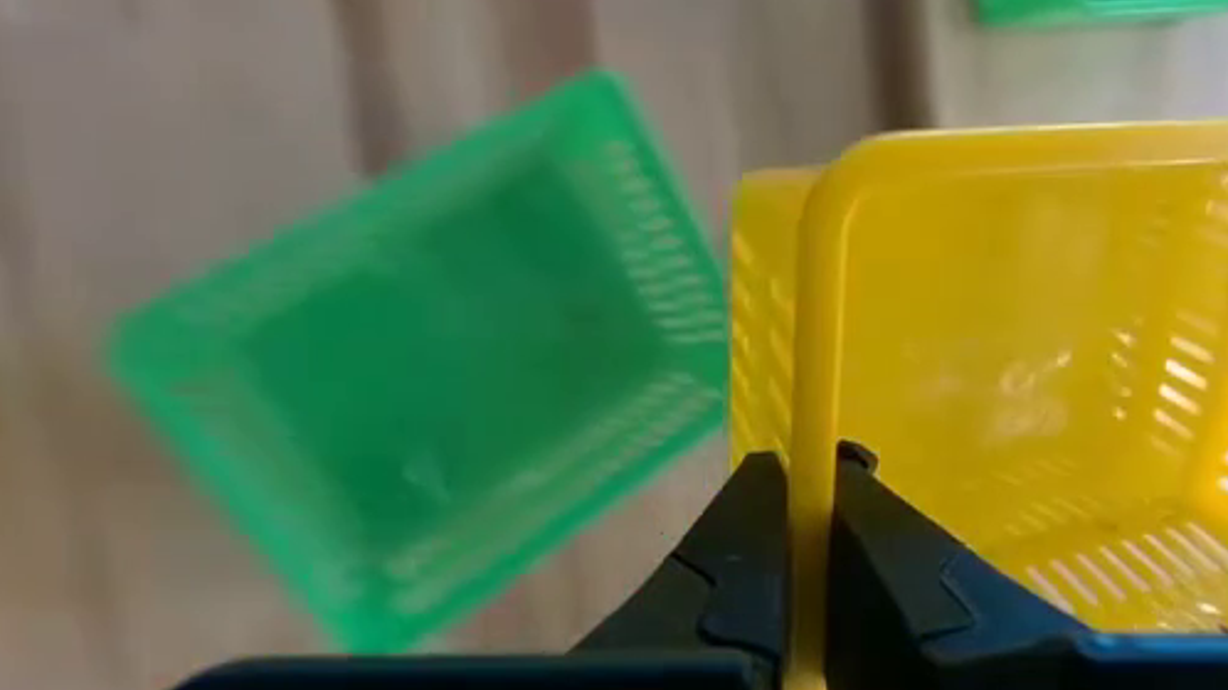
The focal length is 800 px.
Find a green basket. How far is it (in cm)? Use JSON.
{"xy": [425, 375], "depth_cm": 27.1}
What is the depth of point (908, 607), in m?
0.065
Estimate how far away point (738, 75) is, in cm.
31.7
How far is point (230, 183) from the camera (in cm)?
24.7
